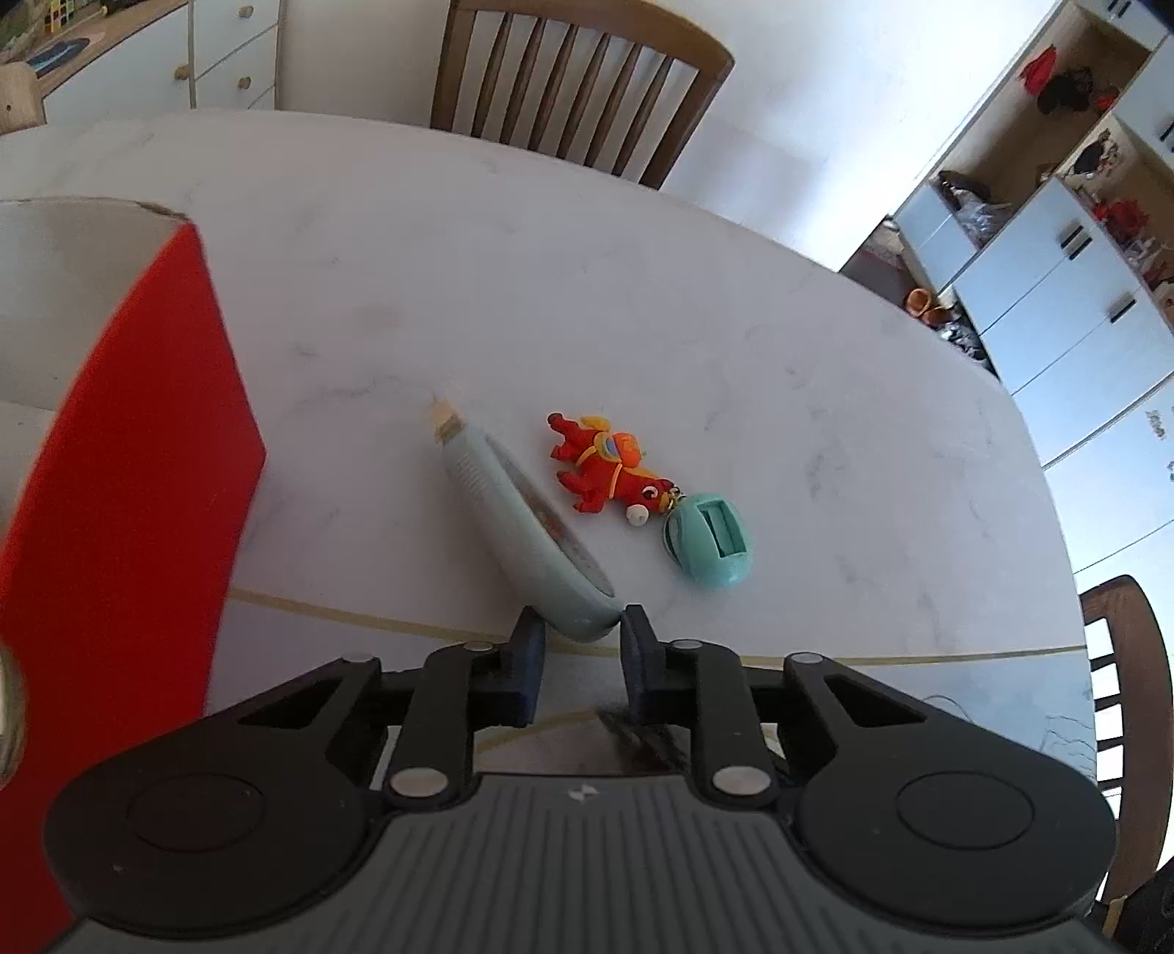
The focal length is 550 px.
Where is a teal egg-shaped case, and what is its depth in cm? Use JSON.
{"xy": [707, 544], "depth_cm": 20.1}
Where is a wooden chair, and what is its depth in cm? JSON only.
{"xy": [581, 89], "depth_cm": 75.2}
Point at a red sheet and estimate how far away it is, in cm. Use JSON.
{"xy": [125, 468], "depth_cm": 8.4}
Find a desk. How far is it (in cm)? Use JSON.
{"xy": [733, 330], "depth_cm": 29.5}
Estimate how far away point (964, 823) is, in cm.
4.2
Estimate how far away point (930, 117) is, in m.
0.746
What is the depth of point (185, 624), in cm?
12.2
